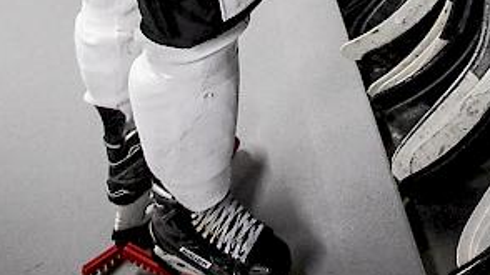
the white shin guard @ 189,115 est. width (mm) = 162
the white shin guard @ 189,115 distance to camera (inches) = 111
